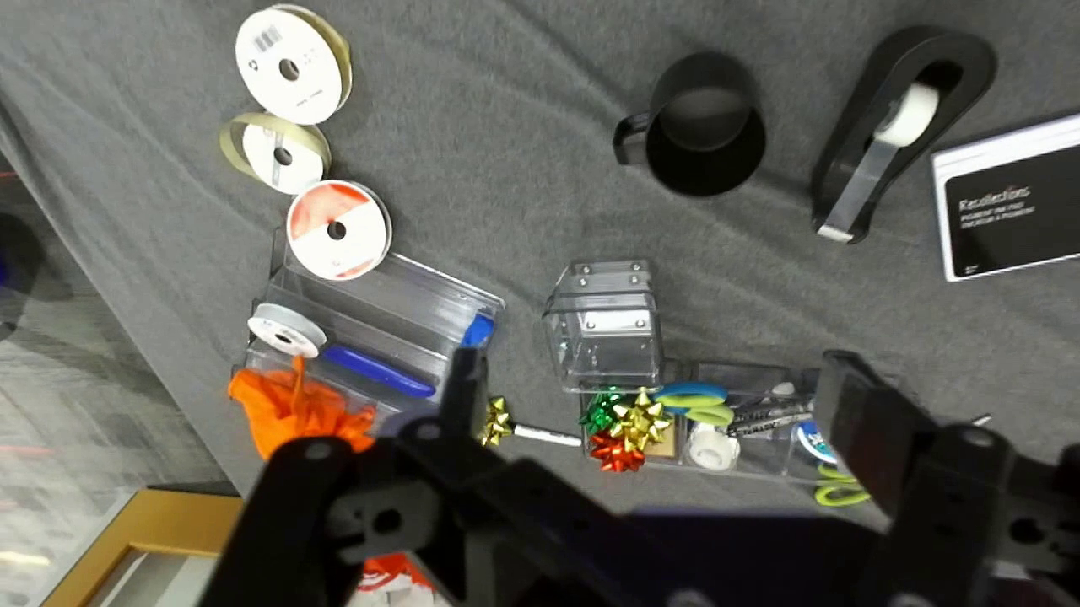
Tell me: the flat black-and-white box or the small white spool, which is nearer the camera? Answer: The flat black-and-white box
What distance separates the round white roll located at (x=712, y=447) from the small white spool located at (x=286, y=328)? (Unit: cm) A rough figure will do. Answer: 50 centimeters
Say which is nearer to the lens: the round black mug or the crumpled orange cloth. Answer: The round black mug
